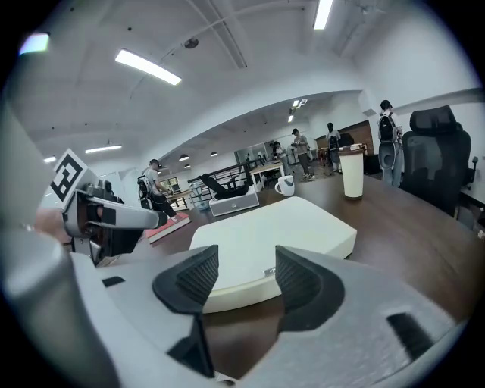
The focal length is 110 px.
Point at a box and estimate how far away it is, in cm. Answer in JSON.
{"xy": [220, 206], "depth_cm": 56.3}
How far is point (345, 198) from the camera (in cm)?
34.0
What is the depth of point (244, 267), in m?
0.159
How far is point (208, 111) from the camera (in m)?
2.609
